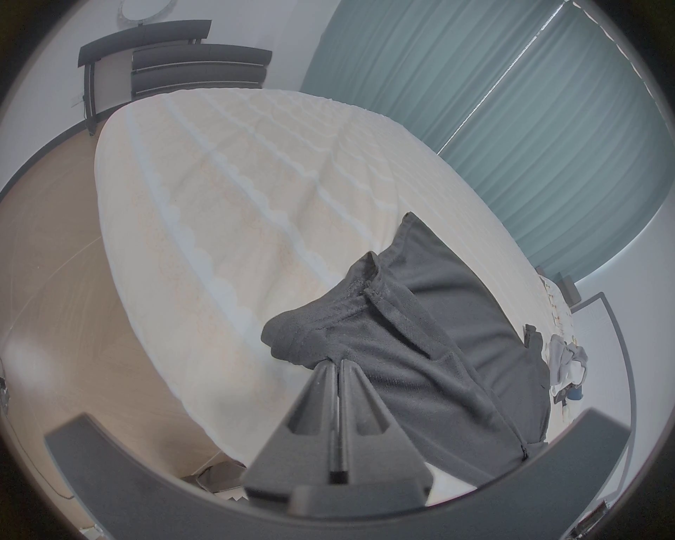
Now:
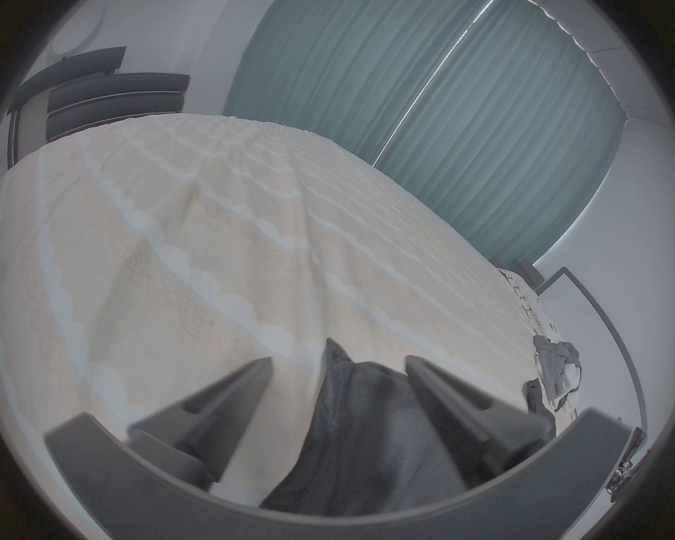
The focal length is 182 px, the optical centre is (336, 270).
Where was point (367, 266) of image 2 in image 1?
[421, 203]
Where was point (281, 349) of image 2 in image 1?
[384, 208]
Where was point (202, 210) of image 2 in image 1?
[345, 155]
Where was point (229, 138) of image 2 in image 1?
[337, 117]
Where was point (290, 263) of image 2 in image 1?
[386, 186]
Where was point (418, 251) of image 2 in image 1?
[457, 214]
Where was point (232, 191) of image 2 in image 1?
[354, 151]
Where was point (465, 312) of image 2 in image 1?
[483, 259]
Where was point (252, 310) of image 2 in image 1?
[373, 194]
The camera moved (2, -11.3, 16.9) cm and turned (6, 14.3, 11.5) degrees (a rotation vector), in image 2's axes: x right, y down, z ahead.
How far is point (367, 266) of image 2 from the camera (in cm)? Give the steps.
Same point in image 1: (421, 203)
Lens distortion: too large to triangulate
Depth by eye ≈ 20.0 cm
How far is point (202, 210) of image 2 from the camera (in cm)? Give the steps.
Same point in image 1: (345, 155)
Lens distortion: too large to triangulate
Depth by eye ≈ 13.2 cm
